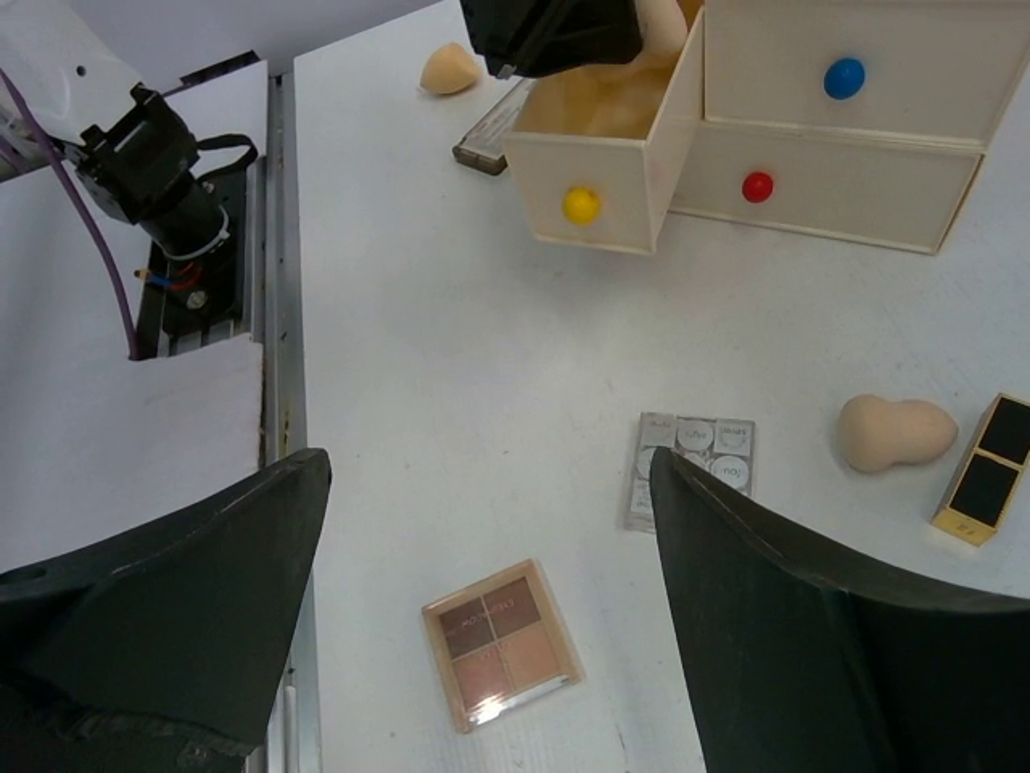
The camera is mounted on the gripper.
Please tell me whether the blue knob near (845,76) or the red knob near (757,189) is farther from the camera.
The red knob.
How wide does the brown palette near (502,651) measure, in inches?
2.7 inches.
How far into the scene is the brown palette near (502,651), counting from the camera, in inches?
13.0 inches.
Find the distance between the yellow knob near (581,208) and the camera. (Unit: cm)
32.3 centimeters.
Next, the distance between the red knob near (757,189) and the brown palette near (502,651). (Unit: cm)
32.1 centimeters.
